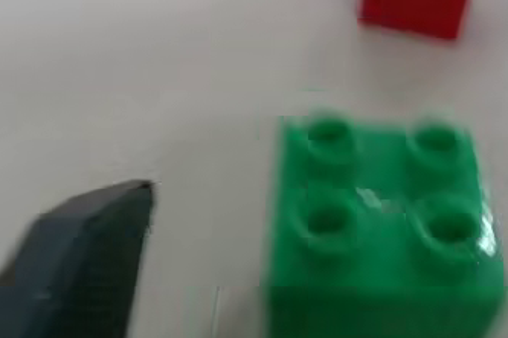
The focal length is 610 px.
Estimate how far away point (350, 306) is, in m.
0.09
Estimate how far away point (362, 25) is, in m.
0.19
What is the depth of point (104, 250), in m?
0.08
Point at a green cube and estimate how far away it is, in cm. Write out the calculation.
Pixel: (385, 285)
Edge pixels: (271, 256), (502, 270)
Apparent span = √((502 − 271)² + (270 − 256)²) = 231 px
Physical span ≈ 3.3 cm
Distance from the camera = focal length × physical span / apparent span = 610 × 3.3 / 231 = 8.7 cm
